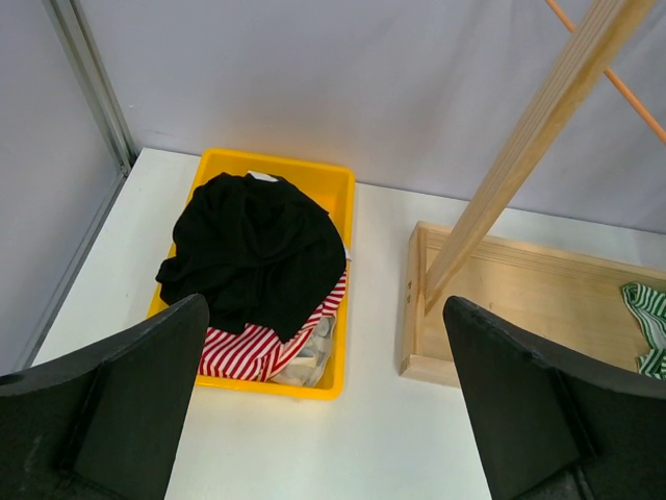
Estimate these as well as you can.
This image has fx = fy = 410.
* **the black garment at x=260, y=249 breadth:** 19.5 centimetres
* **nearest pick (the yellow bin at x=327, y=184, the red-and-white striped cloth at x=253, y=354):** The red-and-white striped cloth
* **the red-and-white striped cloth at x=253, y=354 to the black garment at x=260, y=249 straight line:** 12.0 centimetres
